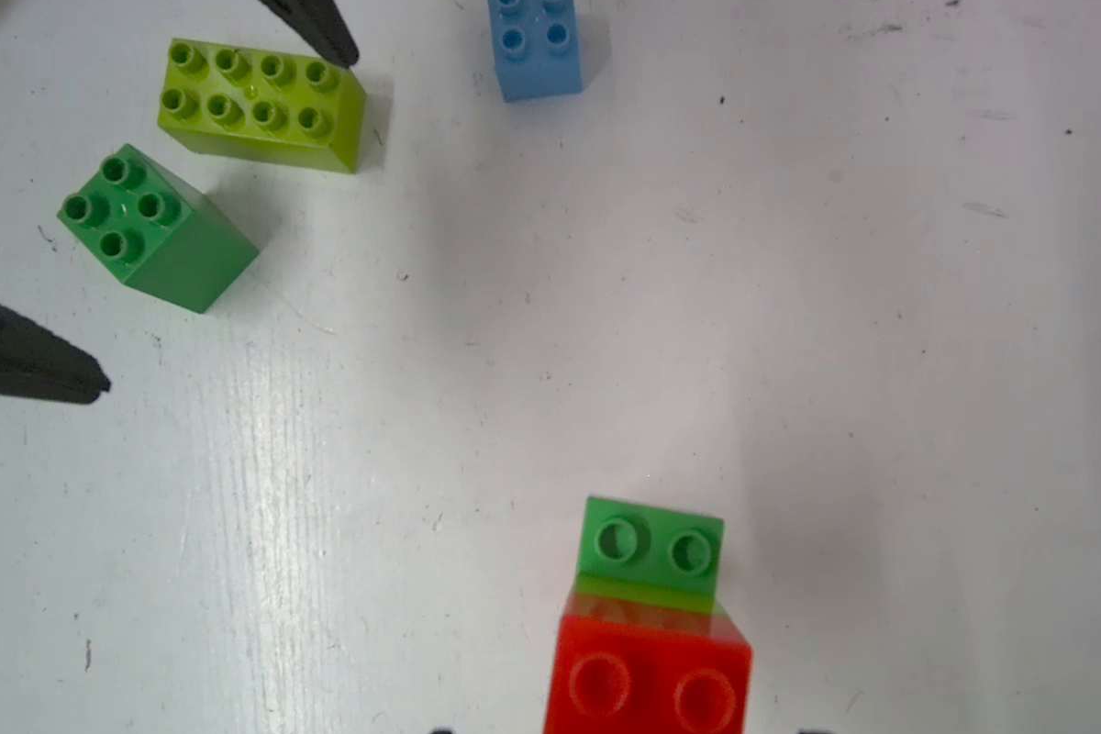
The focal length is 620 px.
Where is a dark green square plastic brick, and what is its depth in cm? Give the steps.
Location: (652, 547)
Edges: (582, 534), (719, 558)
Size in the image = sqrt((719 - 582)^2 + (558 - 534)^2) = 139 px
True size: about 3.1 cm
Distance = focal length * true size / size in the image = 620 * 3.1 / 139 = 13.8 cm
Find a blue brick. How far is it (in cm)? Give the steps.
Location: (536, 50)
Edges: (492, 43), (577, 34)
Size in the image = sqrt((577 - 492)^2 + (43 - 34)^2) = 85 px
True size: about 3.1 cm
Distance = focal length * true size / size in the image = 620 * 3.1 / 85 = 22.6 cm
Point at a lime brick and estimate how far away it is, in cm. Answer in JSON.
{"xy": [267, 107], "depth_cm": 22.1}
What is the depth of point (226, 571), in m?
0.23
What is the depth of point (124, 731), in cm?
22.4
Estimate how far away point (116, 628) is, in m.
0.23
